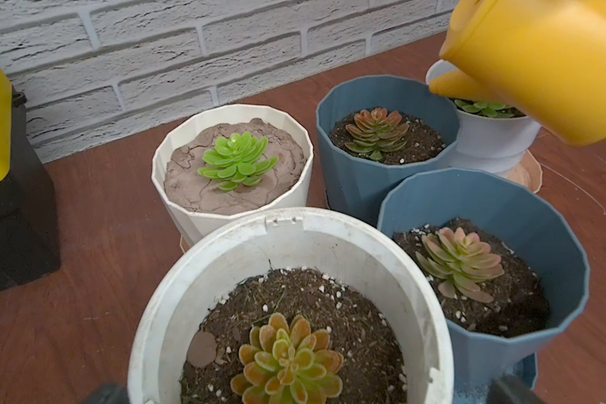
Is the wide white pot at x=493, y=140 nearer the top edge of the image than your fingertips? yes
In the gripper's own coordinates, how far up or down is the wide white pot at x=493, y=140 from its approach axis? down 51 mm
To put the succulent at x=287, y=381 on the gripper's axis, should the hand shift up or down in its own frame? down
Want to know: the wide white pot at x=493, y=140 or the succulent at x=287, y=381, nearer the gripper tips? succulent
